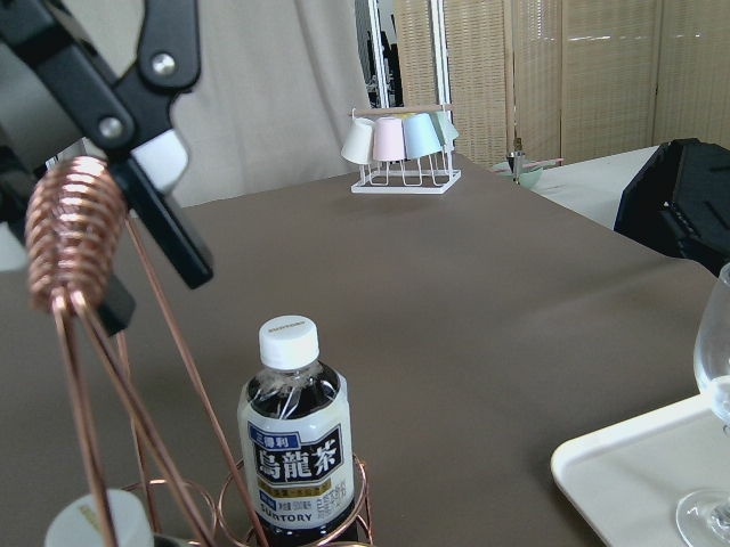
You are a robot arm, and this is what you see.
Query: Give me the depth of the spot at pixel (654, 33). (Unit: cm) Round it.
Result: 204 centimeters
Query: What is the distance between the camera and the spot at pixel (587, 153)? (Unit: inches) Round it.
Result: 86 inches
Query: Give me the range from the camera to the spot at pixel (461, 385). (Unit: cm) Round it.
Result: 55 centimeters
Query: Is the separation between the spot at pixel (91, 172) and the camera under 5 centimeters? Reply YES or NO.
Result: NO
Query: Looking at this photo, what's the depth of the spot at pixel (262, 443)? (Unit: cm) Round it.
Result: 27 centimeters
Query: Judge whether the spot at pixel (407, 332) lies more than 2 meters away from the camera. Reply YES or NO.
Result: NO
